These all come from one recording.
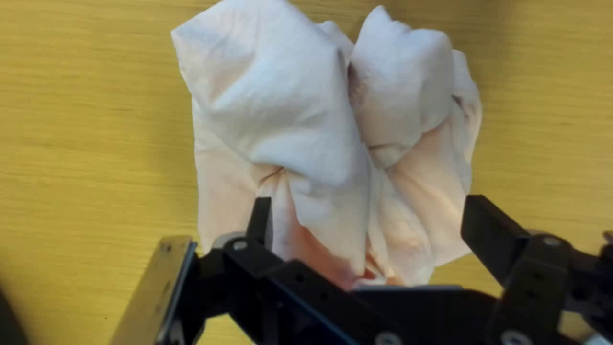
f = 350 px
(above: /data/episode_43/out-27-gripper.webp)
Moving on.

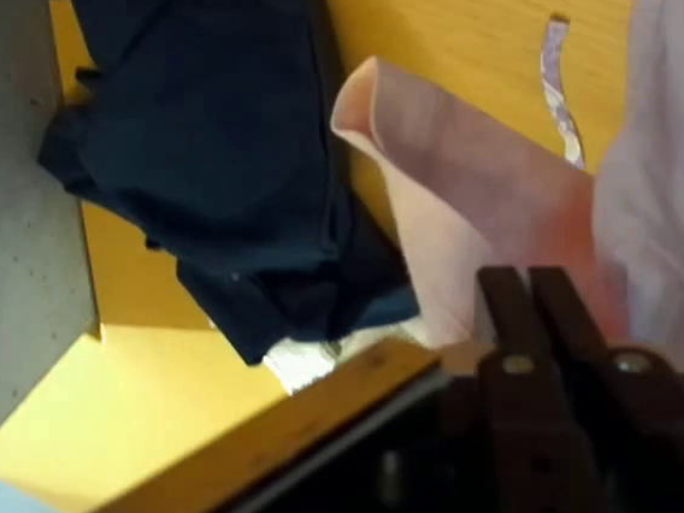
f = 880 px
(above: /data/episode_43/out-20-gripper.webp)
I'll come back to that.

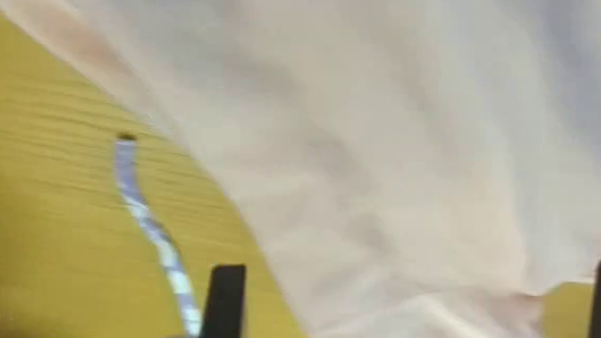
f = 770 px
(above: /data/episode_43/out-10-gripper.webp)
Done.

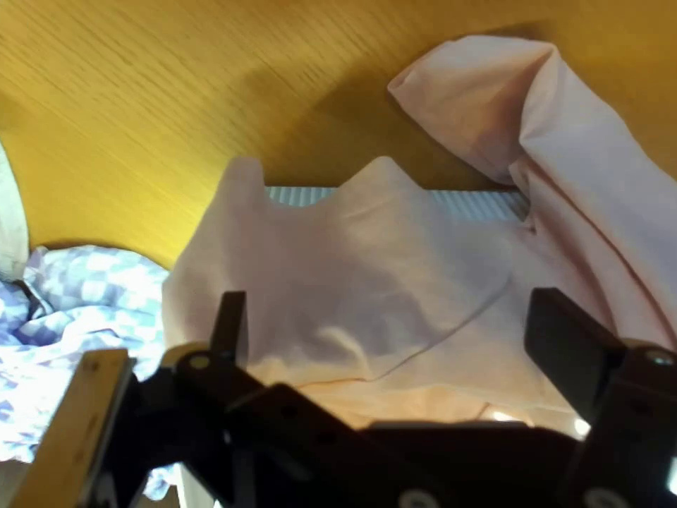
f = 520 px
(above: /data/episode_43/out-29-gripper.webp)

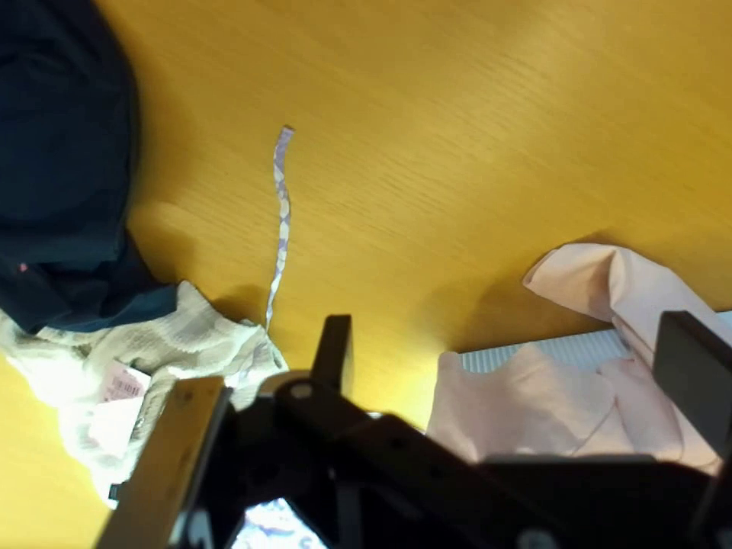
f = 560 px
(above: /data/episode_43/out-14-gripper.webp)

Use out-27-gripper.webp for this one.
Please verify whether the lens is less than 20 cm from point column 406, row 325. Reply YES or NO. YES.
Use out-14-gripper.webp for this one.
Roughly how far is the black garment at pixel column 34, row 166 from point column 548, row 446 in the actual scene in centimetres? About 41.7 cm apart.
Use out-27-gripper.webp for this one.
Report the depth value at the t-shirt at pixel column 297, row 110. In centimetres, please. It's roughly 15.2 cm from the lens.
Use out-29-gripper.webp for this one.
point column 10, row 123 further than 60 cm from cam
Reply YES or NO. NO.
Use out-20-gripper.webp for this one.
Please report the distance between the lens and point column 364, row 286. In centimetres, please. The depth is 52.2 cm.
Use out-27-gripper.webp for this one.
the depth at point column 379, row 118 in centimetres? I'd say 16.7 cm.
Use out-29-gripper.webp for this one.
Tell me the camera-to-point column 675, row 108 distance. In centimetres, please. The depth is 31.2 cm.
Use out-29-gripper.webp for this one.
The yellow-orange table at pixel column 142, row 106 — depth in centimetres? Somewhere near 29.7 cm.
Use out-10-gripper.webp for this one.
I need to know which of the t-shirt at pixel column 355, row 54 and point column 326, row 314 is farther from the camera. Point column 326, row 314 is the farther one.
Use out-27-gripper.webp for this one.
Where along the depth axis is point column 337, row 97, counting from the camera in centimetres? Depth: 15.0 cm.
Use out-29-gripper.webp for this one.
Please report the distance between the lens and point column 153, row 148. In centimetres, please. Roughly 31.1 cm.
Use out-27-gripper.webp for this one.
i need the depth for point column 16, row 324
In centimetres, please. Estimated at 28.5 cm.
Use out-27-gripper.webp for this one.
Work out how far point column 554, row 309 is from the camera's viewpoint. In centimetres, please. Around 8.1 cm.
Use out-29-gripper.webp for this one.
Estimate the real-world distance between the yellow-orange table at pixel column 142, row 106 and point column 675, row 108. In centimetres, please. The distance is about 30.8 cm.
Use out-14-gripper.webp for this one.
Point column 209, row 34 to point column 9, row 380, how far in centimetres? Estimated: 41.6 cm.
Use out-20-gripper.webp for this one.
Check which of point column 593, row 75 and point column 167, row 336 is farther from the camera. I'd go with point column 167, row 336.
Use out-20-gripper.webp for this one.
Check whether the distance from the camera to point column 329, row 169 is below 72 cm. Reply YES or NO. YES.
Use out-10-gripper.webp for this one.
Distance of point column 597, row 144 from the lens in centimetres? Estimated at 32.7 cm.
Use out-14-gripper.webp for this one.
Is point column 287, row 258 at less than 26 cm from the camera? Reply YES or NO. NO.
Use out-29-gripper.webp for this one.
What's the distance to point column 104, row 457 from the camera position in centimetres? About 8.4 cm from the camera.
